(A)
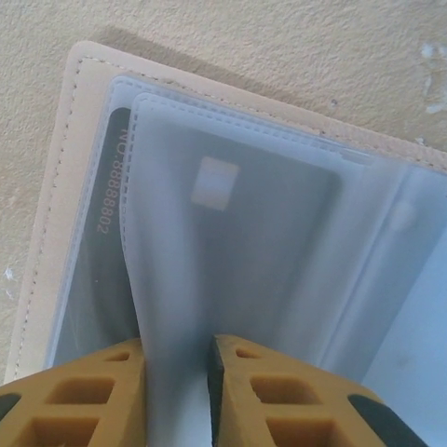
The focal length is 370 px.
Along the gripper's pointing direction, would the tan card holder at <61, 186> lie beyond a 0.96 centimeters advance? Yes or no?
Yes

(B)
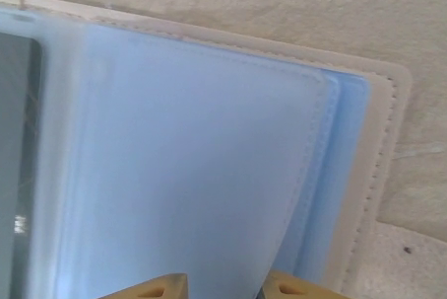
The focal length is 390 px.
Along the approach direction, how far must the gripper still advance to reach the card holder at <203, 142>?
~2.1 centimeters

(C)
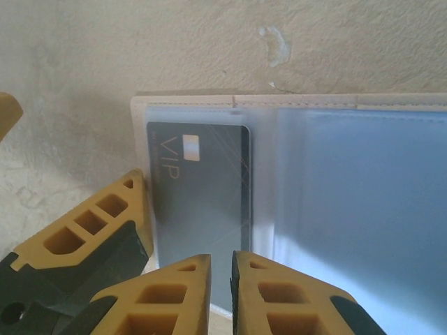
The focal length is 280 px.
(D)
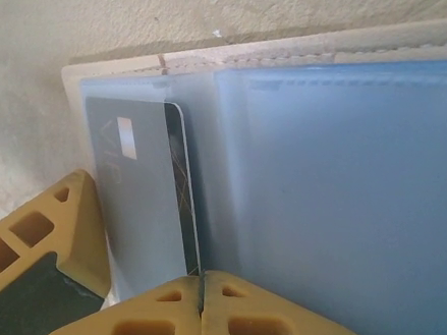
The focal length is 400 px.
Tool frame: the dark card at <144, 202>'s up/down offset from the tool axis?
Up: 0.7 centimeters

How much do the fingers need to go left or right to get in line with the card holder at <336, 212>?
Right: 2.4 centimeters

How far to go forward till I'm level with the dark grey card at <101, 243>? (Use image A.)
~1.5 centimeters

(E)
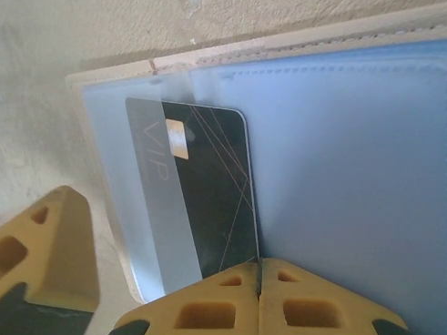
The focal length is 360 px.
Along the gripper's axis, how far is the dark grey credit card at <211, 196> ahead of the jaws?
~1.6 centimeters

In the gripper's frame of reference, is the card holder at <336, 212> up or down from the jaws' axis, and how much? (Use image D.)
Up: 3.0 centimeters

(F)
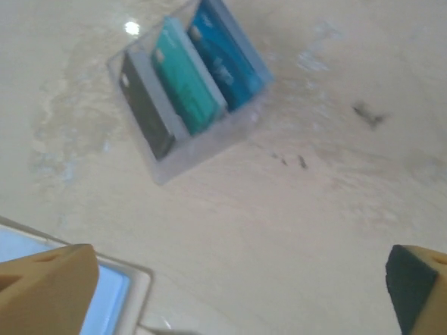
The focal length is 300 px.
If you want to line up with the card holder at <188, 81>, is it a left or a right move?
Left

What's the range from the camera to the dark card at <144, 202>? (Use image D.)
~11.5 centimeters

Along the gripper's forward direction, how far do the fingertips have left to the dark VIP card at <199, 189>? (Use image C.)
~3.4 centimeters

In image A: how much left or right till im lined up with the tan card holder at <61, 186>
Left: 3.3 centimeters

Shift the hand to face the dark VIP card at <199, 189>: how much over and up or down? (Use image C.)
Left: 1.1 centimeters; up: 0.9 centimeters

